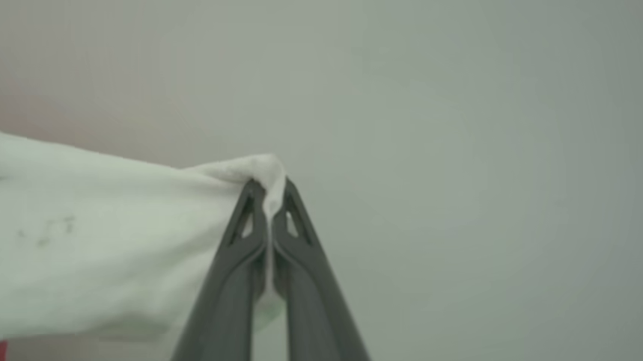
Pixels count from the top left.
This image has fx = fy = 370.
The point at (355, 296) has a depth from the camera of 366 millimetres.
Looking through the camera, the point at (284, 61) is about 270 millimetres away.
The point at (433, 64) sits 283 millimetres from the camera.
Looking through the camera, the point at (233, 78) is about 270 millimetres away.
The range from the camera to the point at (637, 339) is 435 millimetres.
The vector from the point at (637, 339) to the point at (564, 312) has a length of 109 millimetres.
